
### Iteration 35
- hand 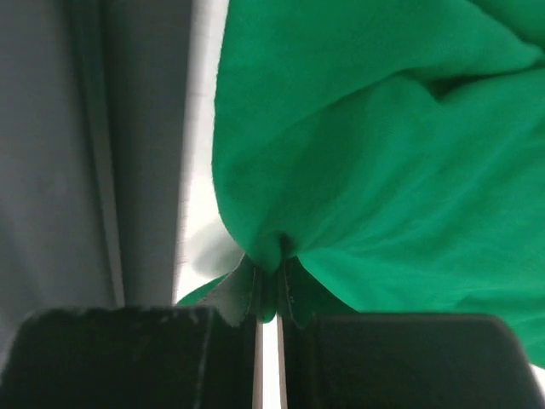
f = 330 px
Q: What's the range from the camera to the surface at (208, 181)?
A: about 14.8 cm

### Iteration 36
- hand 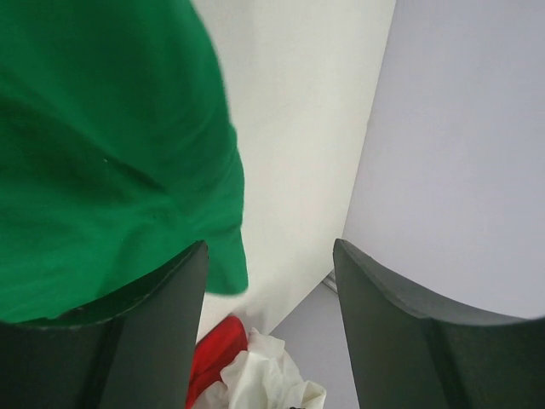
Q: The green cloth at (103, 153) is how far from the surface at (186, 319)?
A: about 10.8 cm
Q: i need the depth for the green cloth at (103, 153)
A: about 17.2 cm
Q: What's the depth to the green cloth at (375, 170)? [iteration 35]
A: about 13.4 cm
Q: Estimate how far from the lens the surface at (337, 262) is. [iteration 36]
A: about 14.2 cm
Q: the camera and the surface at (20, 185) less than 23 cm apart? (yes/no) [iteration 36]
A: yes
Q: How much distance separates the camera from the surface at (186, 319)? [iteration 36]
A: about 11.0 cm
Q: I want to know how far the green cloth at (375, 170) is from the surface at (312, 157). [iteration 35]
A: about 2.7 cm
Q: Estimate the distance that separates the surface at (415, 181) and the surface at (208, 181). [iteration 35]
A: about 9.1 cm
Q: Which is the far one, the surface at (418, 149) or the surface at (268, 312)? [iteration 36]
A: the surface at (268, 312)
